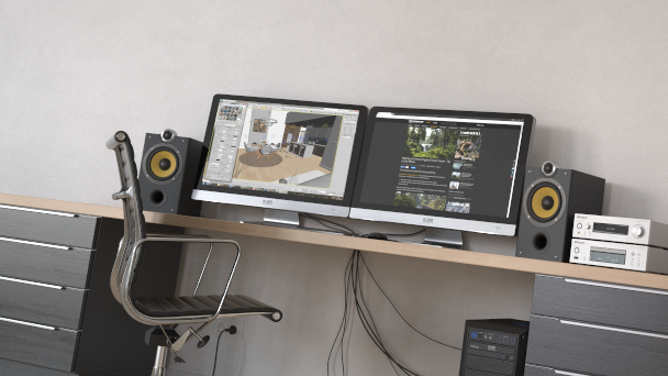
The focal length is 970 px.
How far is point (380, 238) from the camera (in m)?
3.492
